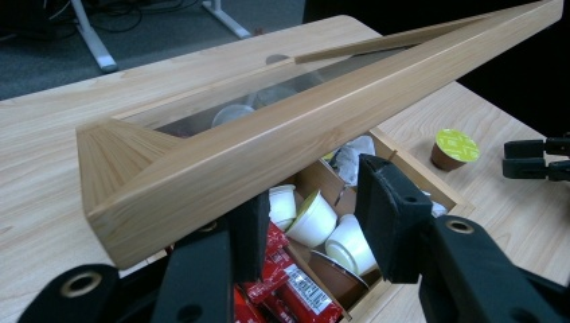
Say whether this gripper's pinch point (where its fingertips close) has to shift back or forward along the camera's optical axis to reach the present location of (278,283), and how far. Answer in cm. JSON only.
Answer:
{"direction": "forward", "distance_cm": 6.5}

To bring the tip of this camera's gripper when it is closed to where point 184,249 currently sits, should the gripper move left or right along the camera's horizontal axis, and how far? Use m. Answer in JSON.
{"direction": "left", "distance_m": 0.032}

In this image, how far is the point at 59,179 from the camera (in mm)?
282

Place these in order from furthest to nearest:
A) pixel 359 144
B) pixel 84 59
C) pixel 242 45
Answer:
pixel 84 59
pixel 242 45
pixel 359 144

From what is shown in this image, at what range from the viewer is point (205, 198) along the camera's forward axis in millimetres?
66

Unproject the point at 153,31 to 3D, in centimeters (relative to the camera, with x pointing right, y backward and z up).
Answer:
(-79.2, -176.6, 79.0)

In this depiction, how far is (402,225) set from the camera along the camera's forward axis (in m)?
0.07

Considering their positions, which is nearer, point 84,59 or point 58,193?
point 58,193

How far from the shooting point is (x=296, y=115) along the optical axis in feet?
0.25

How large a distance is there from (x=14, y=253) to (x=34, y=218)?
0.03 m

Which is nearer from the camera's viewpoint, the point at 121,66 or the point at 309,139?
the point at 309,139

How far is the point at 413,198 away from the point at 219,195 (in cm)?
4.8

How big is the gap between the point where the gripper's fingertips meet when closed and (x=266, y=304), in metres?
0.12

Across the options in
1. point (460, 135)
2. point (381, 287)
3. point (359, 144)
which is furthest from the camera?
point (460, 135)

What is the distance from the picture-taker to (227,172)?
67 millimetres

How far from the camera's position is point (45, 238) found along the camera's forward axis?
0.805 feet

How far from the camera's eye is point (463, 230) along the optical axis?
0.217 ft

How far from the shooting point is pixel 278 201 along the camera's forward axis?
24.4 centimetres

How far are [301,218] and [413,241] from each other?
16.2cm

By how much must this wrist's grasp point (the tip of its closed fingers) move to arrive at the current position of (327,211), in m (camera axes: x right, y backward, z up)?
(0.026, -0.132, -0.036)

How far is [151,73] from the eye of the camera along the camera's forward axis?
1.328ft

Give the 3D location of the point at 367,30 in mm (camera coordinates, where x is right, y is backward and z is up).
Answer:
(173, -598, 270)

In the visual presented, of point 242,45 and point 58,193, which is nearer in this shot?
point 58,193

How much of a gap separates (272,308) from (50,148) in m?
0.28

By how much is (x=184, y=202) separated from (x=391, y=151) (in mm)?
240

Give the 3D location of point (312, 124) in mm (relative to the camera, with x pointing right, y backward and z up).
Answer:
(8, -78, 10)

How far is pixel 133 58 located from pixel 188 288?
1802 mm
